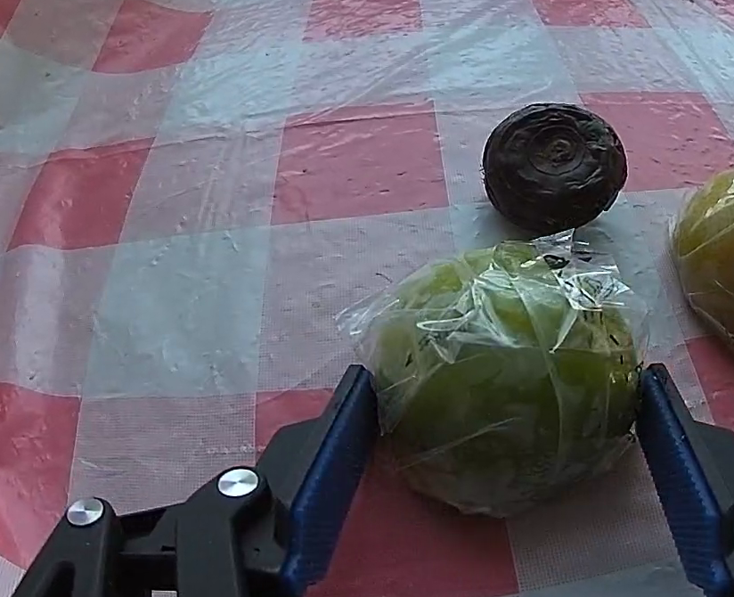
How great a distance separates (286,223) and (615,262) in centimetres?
10.0

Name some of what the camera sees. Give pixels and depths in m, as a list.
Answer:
- table (61, 149): 0.208 m
- wrapped green fruit (506, 390): 0.094 m

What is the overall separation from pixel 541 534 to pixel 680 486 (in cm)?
3.9

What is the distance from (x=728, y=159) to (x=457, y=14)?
14.3 centimetres

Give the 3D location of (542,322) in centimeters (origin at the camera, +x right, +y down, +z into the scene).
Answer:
(3.1, 0.4, 9.5)

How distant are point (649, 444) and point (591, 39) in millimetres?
192

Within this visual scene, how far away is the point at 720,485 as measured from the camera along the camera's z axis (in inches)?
2.69

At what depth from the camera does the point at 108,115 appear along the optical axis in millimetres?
219

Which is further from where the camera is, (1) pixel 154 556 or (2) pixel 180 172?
(2) pixel 180 172

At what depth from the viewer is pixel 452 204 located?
0.540ft

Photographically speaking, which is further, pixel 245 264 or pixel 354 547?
pixel 245 264

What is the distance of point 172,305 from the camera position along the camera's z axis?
0.516 feet

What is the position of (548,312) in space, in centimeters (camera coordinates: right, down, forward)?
(3.3, 0.3, 9.6)

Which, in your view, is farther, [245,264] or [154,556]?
[245,264]

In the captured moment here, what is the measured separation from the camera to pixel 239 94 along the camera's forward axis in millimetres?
213

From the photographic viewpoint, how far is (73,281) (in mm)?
167

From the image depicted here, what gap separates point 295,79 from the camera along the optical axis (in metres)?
0.21

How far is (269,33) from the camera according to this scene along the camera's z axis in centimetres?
24.2
